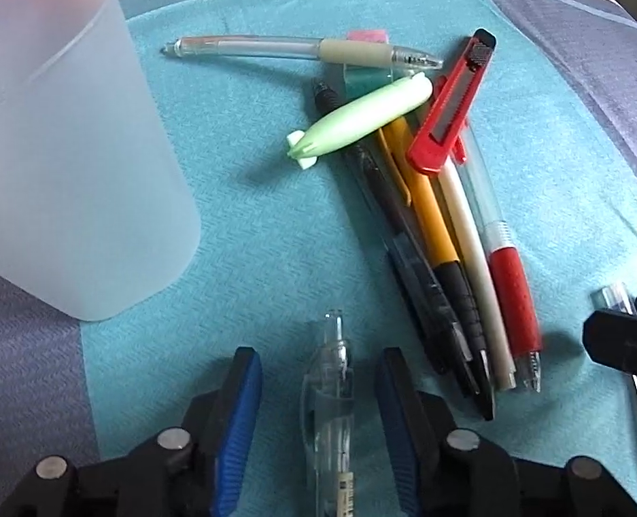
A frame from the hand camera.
Query: How much farther than the frosted plastic cup seen at <30, 139> is the mint green pen seen at <360, 119> from the camera in millimetres?
Result: 81 millimetres.
Query: Range to point <553, 168> in millimetres?
Result: 159 millimetres.
Query: camera distance: the red utility knife seen at <452, 112> less than point <143, 277>?
Result: No.
Query: Estimate the real-world distance between the frosted plastic cup seen at <30, 139> and the mint green pen seen at <360, 119>. Measure in millimetres.
Result: 109 millimetres.
Query: How far is point <607, 348> from me, looking through this camera in millimetres?
Result: 110 millimetres.
